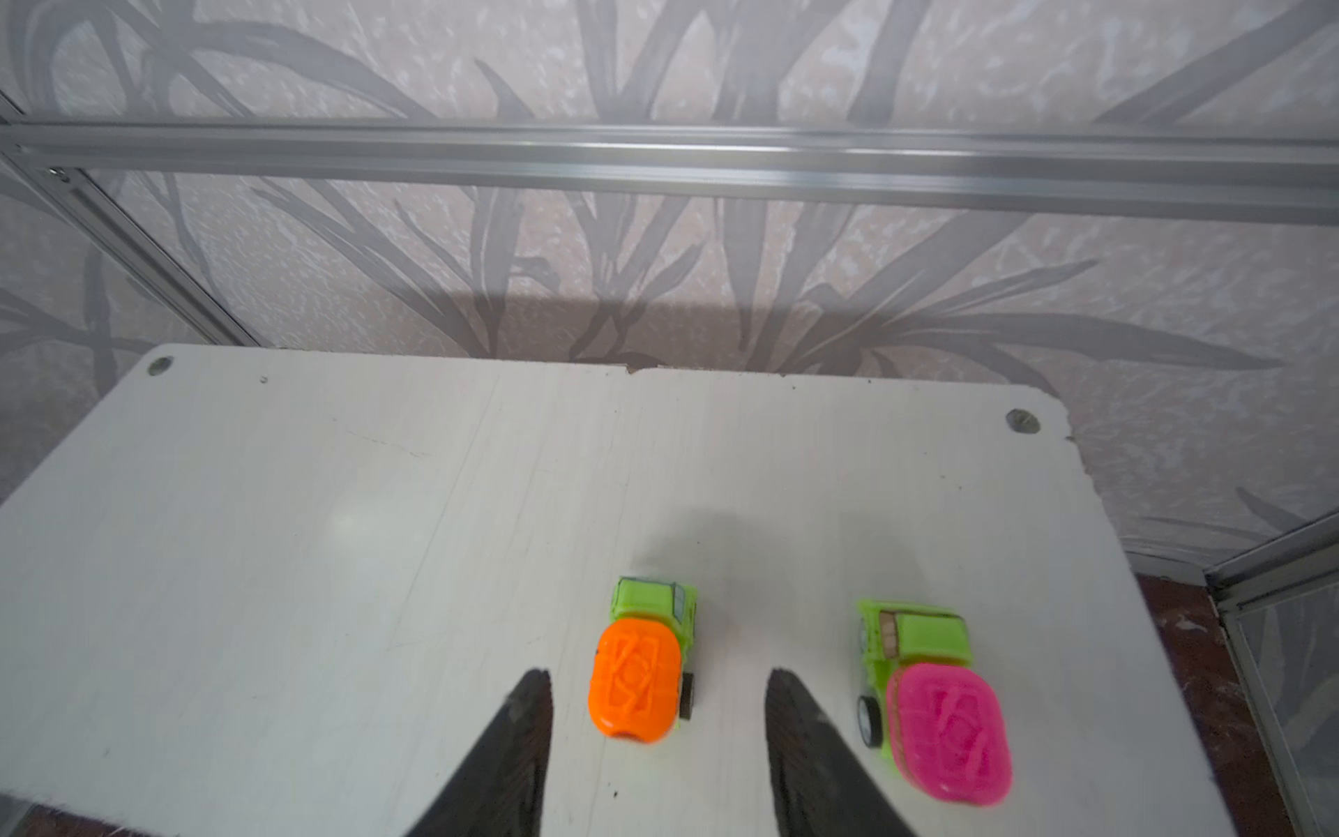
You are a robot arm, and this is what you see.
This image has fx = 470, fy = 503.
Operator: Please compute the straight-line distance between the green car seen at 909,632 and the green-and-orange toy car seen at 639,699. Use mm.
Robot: 80
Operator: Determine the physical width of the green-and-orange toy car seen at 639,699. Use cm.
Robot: 3
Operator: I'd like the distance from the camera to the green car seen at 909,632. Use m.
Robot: 0.14
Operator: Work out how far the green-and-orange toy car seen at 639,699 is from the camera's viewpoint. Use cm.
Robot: 13
